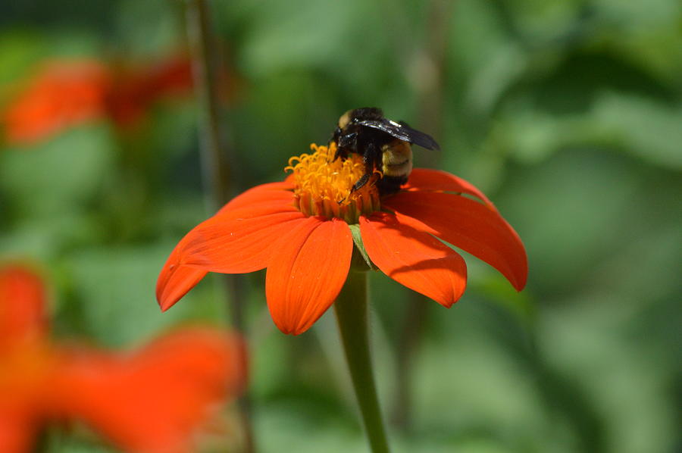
### Tell me the distance from the viewpoint to the bumblebee. A rough figure will do. Answer in a sentence.
The bumblebee sits about 9 inches away.

